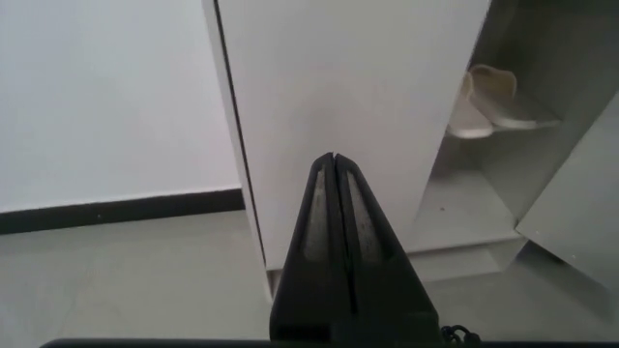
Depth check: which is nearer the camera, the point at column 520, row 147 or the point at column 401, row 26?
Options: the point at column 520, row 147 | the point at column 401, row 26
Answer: the point at column 401, row 26
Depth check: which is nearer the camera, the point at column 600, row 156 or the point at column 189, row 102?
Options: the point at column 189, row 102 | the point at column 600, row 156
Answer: the point at column 600, row 156
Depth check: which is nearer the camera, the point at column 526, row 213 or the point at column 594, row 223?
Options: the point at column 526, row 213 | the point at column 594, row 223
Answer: the point at column 594, row 223
